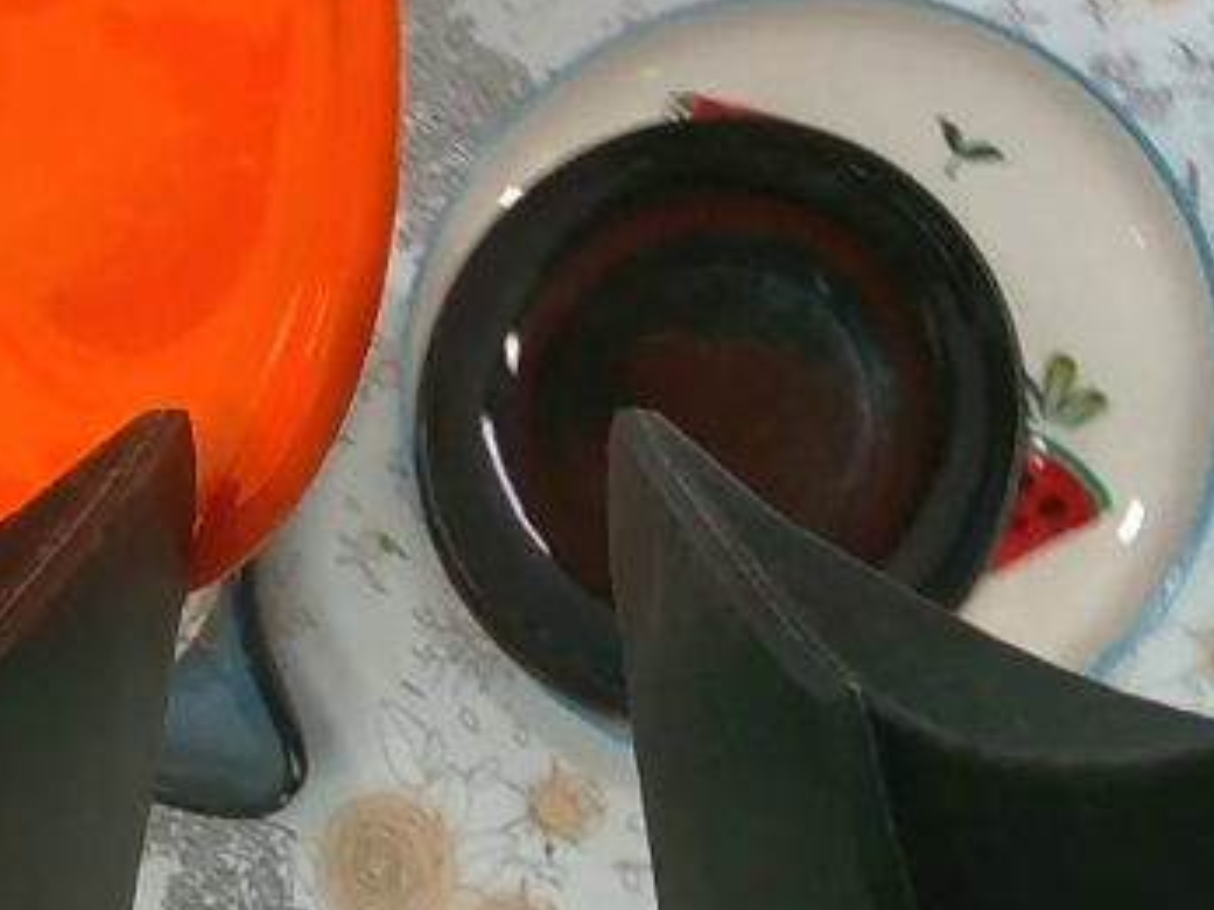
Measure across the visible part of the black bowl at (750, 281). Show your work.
True span ≈ 14.9 cm
Opposite edges: (421, 488), (1001, 301)
Apparent span = √((1001 − 421)² + (488 − 301)²) = 609 px
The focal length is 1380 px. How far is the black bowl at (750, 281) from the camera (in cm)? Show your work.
Depth = focal length × true span ÷ apparent span = 1380 × 14.9 ÷ 609 = 33.8 cm
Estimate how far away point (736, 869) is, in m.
0.090
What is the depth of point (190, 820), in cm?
40.2
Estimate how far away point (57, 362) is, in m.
0.183
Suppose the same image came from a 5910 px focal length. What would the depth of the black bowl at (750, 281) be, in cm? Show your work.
Depth = focal length × true span ÷ apparent span = 5910 × 14.9 ÷ 609 = 144.6 cm
